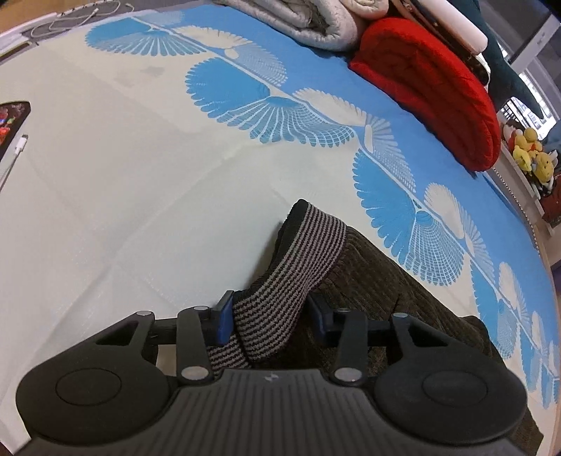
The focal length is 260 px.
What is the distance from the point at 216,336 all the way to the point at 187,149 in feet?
0.684

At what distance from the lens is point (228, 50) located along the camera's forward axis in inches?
16.15

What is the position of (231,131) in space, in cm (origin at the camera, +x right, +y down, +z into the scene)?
(-5.0, -12.0, 28.8)

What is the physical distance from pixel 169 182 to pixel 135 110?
0.394 ft

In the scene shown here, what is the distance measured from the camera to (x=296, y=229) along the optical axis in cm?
17.6

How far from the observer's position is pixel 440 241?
0.373 m

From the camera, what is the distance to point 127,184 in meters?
0.203

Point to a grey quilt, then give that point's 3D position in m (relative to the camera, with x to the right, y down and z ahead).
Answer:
(298,20), at (0.068, -0.605, 0.558)

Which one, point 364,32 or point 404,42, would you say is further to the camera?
point 364,32

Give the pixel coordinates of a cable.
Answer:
(21, 143)

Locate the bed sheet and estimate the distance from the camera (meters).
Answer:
(122, 175), 0.205 meters

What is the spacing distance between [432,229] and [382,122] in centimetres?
26.3

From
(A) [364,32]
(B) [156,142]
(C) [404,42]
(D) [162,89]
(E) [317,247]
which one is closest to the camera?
(E) [317,247]

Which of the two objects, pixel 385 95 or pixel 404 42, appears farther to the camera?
pixel 385 95

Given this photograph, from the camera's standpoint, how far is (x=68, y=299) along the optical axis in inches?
5.43

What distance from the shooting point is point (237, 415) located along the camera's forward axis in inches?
1.82

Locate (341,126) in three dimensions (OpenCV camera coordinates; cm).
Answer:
(11.3, -18.1, 40.2)

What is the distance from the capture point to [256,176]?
26.8 centimetres

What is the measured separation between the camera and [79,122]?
0.209 metres

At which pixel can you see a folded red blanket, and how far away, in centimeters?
[431, 87], 56.1 centimeters

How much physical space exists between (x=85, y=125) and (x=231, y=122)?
177 millimetres

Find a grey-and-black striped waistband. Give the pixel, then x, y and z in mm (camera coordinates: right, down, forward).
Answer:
[301,252], at (17, 11, 164)
